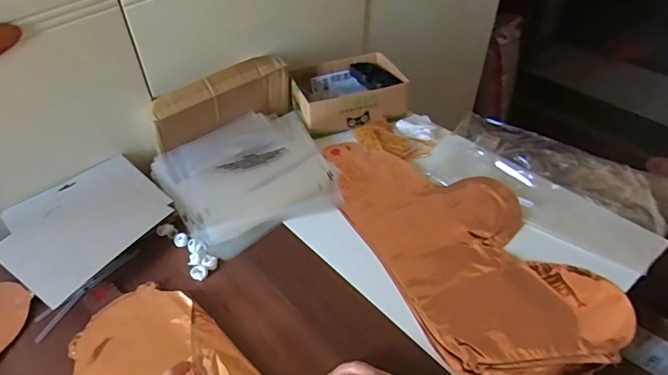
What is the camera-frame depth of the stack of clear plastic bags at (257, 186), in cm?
68.6
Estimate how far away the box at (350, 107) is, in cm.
79.7
